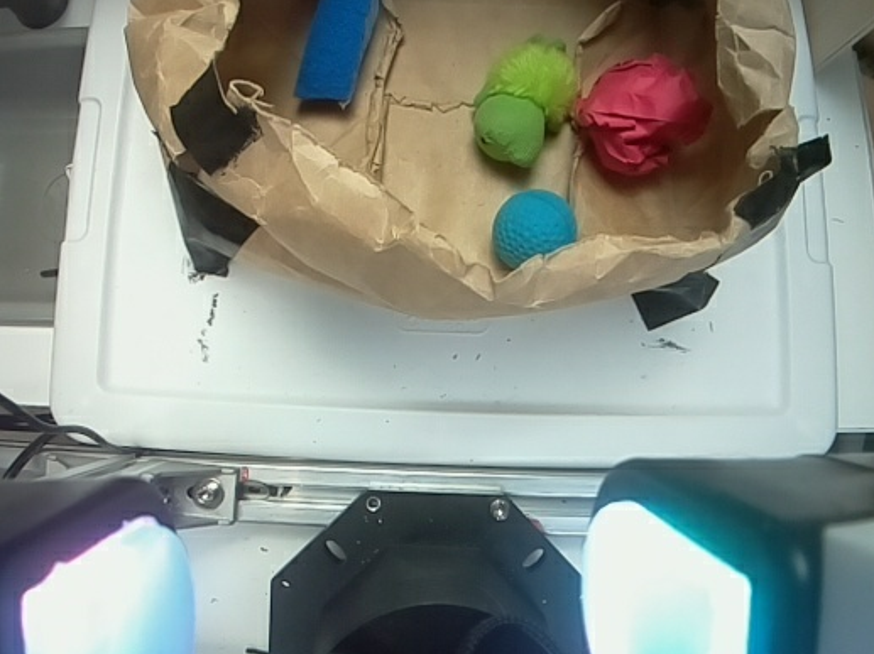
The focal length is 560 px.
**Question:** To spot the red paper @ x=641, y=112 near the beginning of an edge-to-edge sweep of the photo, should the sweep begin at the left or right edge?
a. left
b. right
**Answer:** b.

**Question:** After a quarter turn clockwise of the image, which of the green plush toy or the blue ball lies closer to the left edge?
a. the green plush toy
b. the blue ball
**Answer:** b.

